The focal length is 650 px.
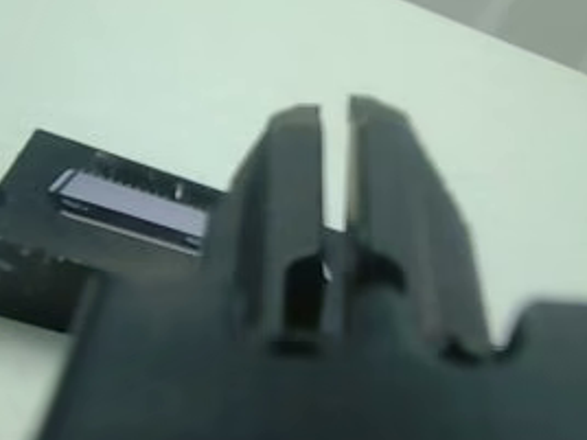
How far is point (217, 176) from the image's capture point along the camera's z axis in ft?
0.882

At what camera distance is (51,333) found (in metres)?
0.177

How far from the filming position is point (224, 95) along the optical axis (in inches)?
13.01

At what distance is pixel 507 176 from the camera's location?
40.1 cm

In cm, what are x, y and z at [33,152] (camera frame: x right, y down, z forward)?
(-7.5, -2.0, 19.1)

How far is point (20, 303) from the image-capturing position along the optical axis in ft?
0.561

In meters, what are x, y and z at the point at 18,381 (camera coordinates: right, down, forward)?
(-0.066, 0.039, 0.163)

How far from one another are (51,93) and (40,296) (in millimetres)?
125

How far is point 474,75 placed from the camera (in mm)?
562

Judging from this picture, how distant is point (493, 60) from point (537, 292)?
1.308 ft

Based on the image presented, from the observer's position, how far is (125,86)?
297mm

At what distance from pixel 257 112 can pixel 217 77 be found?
0.111 ft

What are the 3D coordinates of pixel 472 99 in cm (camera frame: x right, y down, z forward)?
(14.1, -9.5, 50.0)

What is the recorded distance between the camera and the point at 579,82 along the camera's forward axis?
728 mm

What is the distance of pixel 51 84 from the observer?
27.3 centimetres
